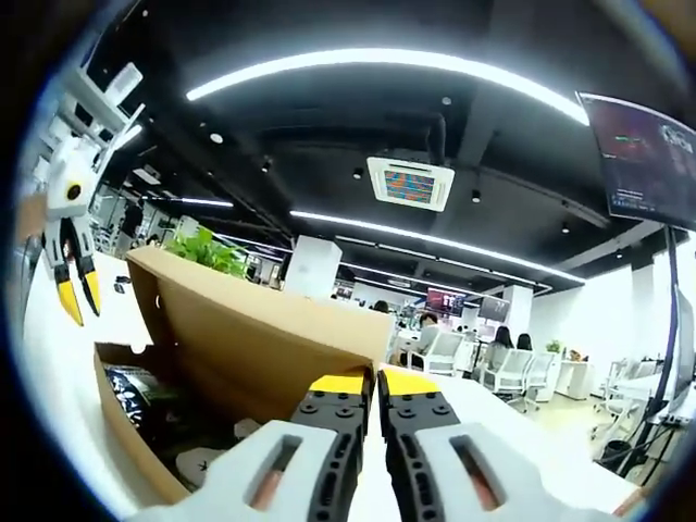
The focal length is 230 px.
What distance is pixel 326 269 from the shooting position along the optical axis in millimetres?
5031

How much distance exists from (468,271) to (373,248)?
2.285m

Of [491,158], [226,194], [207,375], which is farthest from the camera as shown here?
[226,194]

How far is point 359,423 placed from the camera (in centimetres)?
6.0

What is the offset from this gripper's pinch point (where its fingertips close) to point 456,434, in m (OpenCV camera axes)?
(0.016, -0.004, -0.077)

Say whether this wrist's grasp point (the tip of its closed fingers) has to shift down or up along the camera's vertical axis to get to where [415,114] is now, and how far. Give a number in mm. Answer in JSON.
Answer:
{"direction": "up", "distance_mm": 1504}

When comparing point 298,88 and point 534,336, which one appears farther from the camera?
point 534,336

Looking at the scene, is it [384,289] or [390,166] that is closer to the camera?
[390,166]

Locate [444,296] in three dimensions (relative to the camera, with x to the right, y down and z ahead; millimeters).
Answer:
(1233, 506, 3450)

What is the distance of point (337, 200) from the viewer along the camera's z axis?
3725 millimetres

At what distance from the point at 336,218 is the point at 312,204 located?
52.2 centimetres

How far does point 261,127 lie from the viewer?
7.528ft

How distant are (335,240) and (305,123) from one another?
3.080m

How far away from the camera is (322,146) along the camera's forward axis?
2.525 metres

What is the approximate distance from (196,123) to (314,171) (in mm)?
2076

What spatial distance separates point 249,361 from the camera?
0.168 metres

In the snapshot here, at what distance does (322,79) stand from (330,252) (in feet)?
12.560

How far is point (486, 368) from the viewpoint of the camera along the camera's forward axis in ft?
8.207

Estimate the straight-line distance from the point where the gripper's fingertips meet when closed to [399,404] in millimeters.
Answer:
52

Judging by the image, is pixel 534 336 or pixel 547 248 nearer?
pixel 547 248

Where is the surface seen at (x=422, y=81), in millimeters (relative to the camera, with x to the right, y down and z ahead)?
(485, -1579, 1456)

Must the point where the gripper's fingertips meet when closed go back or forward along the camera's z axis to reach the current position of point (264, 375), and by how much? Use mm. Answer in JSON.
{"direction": "forward", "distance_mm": 39}

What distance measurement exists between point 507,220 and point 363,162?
232.1cm

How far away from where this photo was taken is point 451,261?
15.667ft

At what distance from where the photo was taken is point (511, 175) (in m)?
2.209

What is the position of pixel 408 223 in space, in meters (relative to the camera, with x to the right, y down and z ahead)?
(0.750, -0.724, 3.979)

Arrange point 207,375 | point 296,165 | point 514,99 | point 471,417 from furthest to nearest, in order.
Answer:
point 296,165, point 514,99, point 471,417, point 207,375
